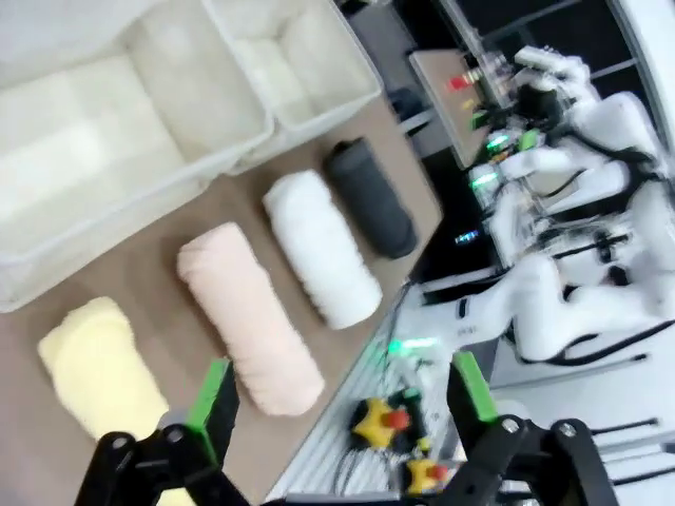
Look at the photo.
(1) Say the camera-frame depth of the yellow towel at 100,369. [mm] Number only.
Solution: 234
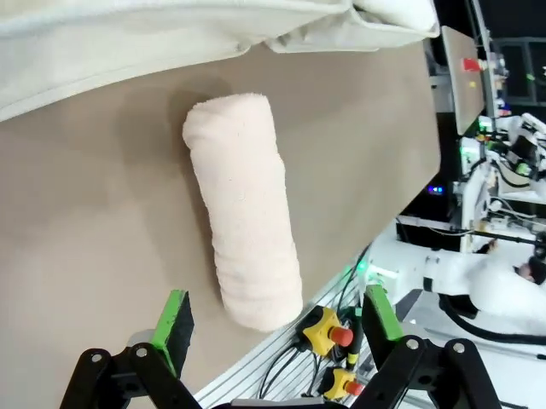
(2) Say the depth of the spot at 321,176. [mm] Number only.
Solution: 397
